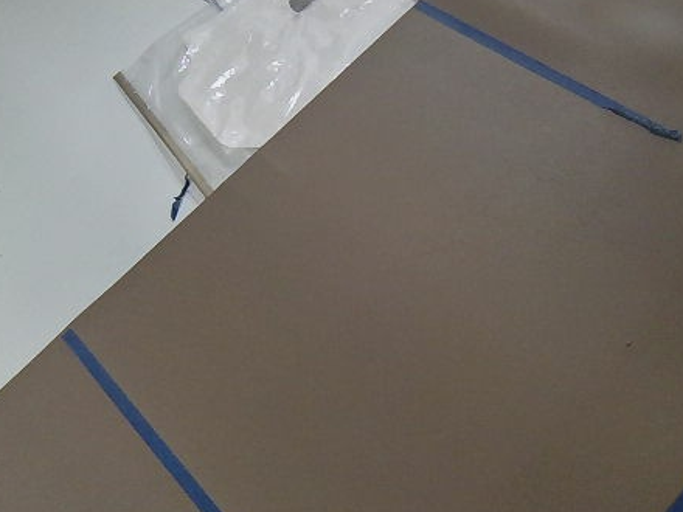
[request] From where this photo was taken, how far away is the spot at pixel column 495, row 428?
A) 20.2 cm
B) 9.2 cm
C) 44.4 cm
[reply] C) 44.4 cm
[request] From where this photo was taken, how far away is the spot at pixel column 132, row 385?
A) 13.0 cm
B) 105.1 cm
C) 26.1 cm
D) 52.3 cm
[reply] D) 52.3 cm
[request] From where this photo was taken, how far away is the spot at pixel column 379, row 228?
A) 53.5 cm
B) 107.2 cm
[reply] A) 53.5 cm
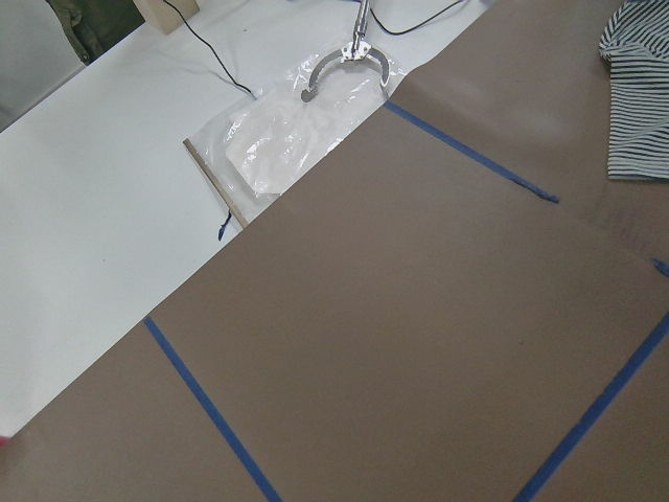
[request] From where this photo was taken, how far away is the spot at pixel column 474, row 336?
A) 13.6 cm
B) 46.8 cm
C) 7.3 cm
D) 25.2 cm
[reply] B) 46.8 cm
[request] From where this photo was taken, how far away is the spot at pixel column 490, row 471?
A) 22.5 cm
B) 12.3 cm
C) 6.7 cm
D) 41.0 cm
[reply] D) 41.0 cm
[request] From where this photo was taken, how far away is the spot at pixel column 192, row 135?
A) 299.7 cm
B) 159.0 cm
C) 564.8 cm
D) 84.3 cm
[reply] D) 84.3 cm
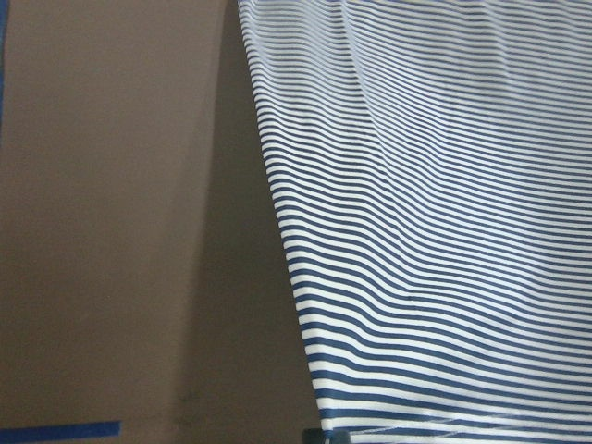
[request] From where this photo was taken, how far away is the spot at pixel column 245, row 236?
A) 55.9 cm
B) 95.3 cm
C) 32.8 cm
[reply] C) 32.8 cm
[request] From where this photo was taken, how far away is the spot at pixel column 326, row 400?
A) 19.6 cm
B) 13.5 cm
[reply] A) 19.6 cm
[request] From where this photo was taken, how far away is the spot at pixel column 247, row 169?
A) 19.3 cm
B) 6.3 cm
C) 33.8 cm
D) 11.1 cm
[reply] C) 33.8 cm
